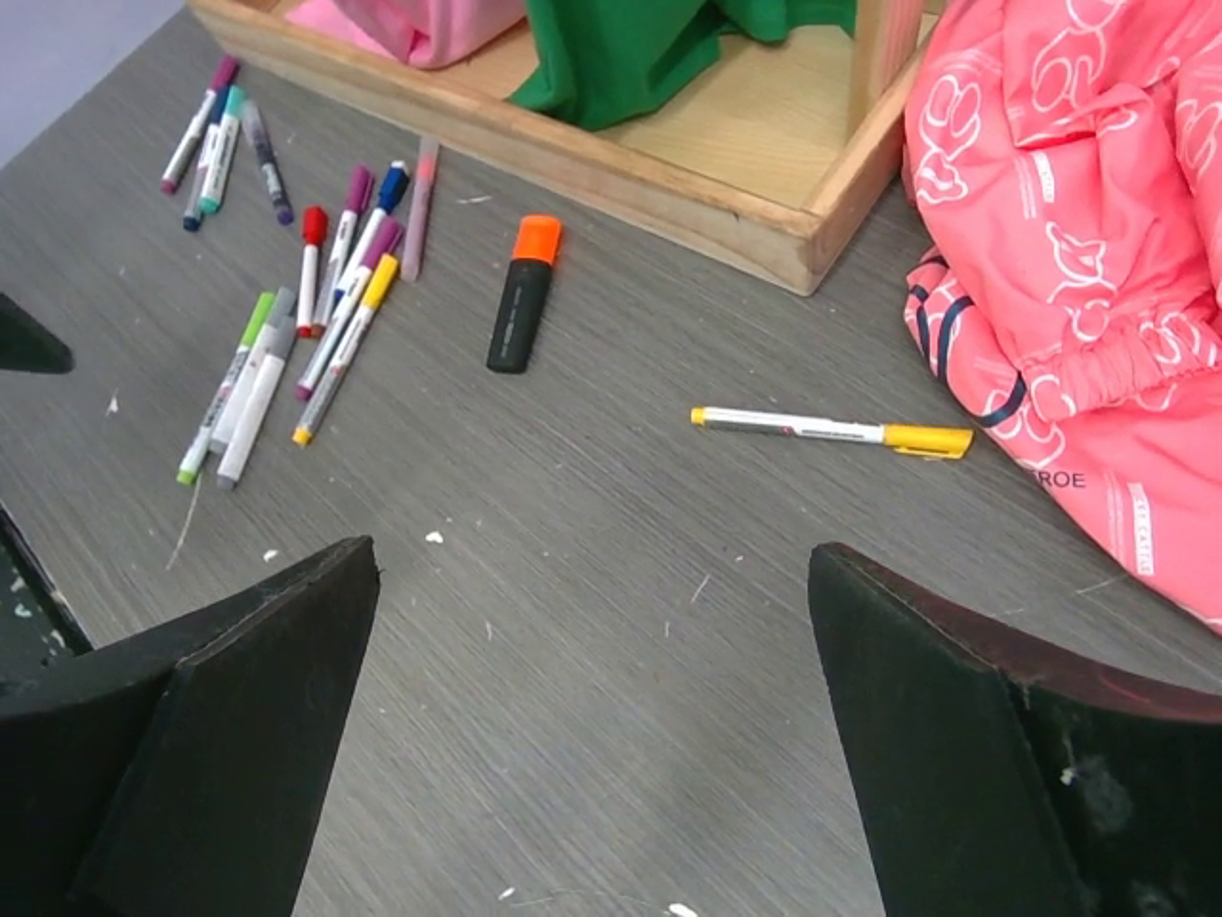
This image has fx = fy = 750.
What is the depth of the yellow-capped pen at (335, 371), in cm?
49.6
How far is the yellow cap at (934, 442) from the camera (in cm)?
34.8
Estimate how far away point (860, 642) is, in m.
0.120
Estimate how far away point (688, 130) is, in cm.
48.7
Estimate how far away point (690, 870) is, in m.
0.336
